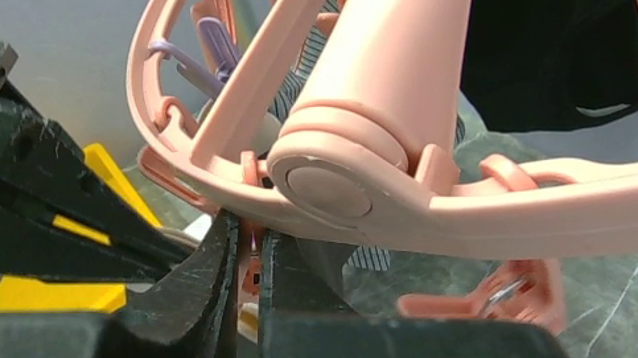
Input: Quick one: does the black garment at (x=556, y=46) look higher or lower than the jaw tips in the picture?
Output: Higher.
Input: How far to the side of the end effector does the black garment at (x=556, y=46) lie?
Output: Right: 20.9 cm.
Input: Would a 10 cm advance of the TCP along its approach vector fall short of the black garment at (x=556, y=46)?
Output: Yes.
